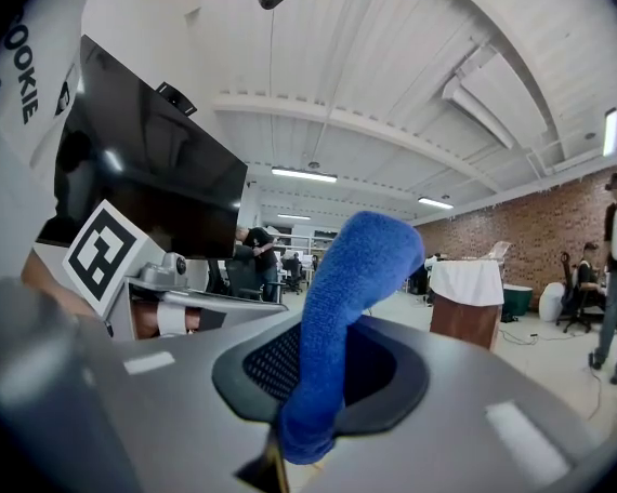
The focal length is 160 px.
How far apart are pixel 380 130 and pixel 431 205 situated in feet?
11.217

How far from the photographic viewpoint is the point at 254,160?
2.960 m

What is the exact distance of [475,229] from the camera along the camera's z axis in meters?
2.771

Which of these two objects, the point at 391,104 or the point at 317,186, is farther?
the point at 317,186

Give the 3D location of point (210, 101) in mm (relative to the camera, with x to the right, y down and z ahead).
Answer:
(-1234, -1704, 1395)

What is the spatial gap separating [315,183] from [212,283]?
2.969 m

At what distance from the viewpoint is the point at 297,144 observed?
2388mm

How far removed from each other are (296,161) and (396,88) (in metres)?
2.142

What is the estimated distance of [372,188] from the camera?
3371 mm

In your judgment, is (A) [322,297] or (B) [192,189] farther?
(B) [192,189]

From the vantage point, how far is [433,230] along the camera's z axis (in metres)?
4.097

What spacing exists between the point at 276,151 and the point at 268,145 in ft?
0.678

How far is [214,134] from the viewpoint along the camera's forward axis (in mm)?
1781

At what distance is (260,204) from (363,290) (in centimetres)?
495.9

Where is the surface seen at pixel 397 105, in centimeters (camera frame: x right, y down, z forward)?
(100.8, -163.8, 133.0)

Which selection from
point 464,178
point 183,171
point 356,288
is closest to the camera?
point 356,288

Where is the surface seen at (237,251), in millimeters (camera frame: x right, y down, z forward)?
(-791, 60, 1775)

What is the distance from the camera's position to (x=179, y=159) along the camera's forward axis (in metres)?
0.645

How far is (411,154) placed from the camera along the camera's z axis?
6.944 feet

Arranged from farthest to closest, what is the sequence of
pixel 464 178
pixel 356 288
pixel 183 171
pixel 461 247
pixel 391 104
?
pixel 461 247 > pixel 464 178 > pixel 391 104 > pixel 183 171 > pixel 356 288

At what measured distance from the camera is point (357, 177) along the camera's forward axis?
10.568 ft

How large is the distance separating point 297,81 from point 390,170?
7.490ft

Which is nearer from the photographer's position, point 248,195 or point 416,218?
point 248,195
